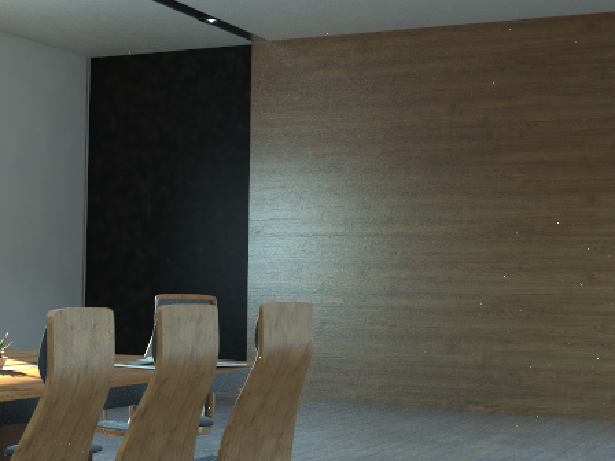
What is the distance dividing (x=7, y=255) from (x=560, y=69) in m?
5.76

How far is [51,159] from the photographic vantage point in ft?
42.8

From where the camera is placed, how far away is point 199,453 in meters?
8.42

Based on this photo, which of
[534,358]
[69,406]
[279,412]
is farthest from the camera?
[534,358]

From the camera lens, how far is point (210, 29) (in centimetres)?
1214

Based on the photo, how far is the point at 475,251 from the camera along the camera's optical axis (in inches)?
462

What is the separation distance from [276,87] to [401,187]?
1737mm

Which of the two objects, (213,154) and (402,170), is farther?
(213,154)

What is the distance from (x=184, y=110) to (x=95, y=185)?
4.56 feet

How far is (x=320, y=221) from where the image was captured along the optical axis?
40.6 ft

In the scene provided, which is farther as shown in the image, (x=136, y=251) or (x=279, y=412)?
(x=136, y=251)

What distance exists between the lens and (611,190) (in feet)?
37.0

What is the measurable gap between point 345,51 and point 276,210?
1.77m

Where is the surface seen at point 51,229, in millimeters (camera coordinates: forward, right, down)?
(13051, -2782, -7)

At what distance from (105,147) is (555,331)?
5370 millimetres

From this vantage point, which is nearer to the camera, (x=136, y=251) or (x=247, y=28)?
(x=247, y=28)

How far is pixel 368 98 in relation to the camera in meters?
12.2

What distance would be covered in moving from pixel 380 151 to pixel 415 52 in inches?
40.3

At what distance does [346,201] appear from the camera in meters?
12.3

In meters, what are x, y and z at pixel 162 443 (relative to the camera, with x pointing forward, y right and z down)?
(4.18, -0.50, 0.74)

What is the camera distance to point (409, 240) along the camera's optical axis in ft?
39.4

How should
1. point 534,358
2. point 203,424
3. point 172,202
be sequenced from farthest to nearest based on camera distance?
point 172,202, point 534,358, point 203,424

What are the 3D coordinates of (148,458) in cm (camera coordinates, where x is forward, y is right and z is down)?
(412, -54, 78)
